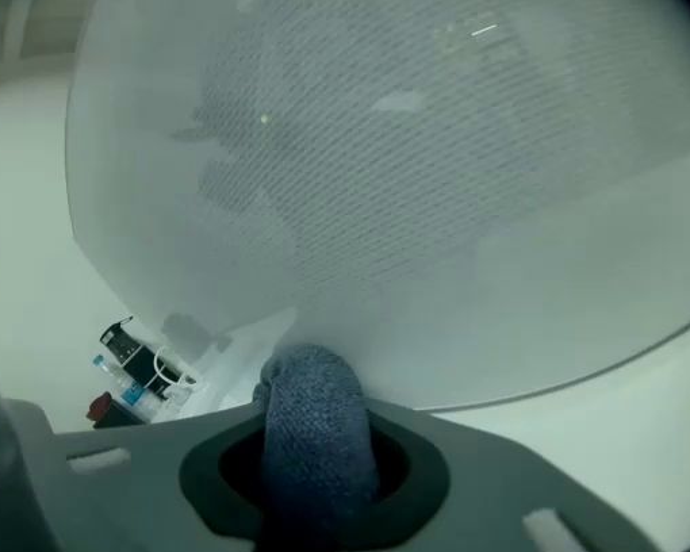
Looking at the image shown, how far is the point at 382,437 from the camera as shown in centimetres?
6.4

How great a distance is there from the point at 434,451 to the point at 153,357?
66.0 cm

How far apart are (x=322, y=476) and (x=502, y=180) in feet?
0.31

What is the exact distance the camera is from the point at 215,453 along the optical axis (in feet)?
0.14

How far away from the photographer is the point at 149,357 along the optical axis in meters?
0.37

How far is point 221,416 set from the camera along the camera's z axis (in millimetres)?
62

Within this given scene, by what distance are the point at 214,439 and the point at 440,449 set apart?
7.7cm

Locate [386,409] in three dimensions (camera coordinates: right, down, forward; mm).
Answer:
(19, 57, 78)

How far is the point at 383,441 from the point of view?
6.3 cm

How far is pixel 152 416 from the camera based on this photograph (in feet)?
1.07

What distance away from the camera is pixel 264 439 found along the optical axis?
0.06m

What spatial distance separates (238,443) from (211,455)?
0.01 m

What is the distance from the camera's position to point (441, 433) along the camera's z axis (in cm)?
6.0

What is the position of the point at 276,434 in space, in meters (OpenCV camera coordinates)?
(-0.023, 0.056, 0.056)

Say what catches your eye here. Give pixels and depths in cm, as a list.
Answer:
- cloth [315, 424]: 5.8 cm
